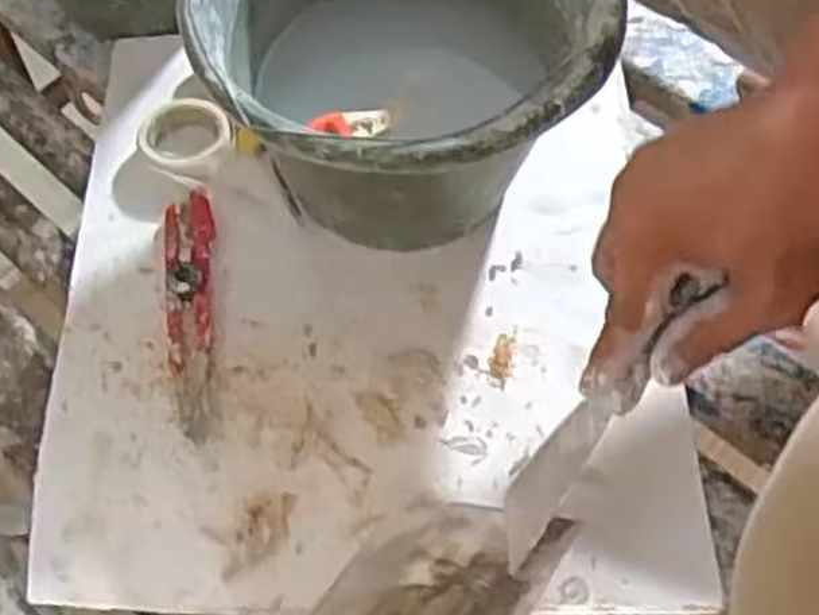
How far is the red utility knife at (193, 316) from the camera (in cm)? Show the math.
Edges: (190, 190), (189, 437)
Actual size across the line of sight ≈ 16.0 cm
Apparent size = √((190 − 189)² + (437 − 190)²) = 247 px
Focal length ≈ 990 px
Depth = focal length × actual size ÷ apparent size = 990 × 16.0 ÷ 247 = 64.1 cm
